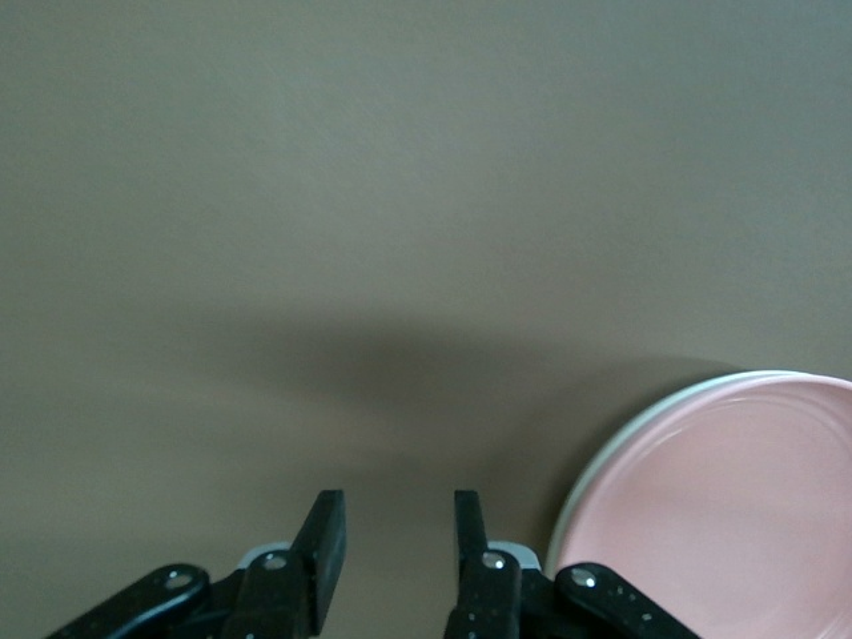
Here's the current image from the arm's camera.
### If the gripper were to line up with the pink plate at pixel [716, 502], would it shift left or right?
right

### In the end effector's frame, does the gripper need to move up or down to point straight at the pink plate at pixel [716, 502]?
down

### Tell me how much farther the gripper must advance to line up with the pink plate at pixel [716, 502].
around 8.9 centimeters

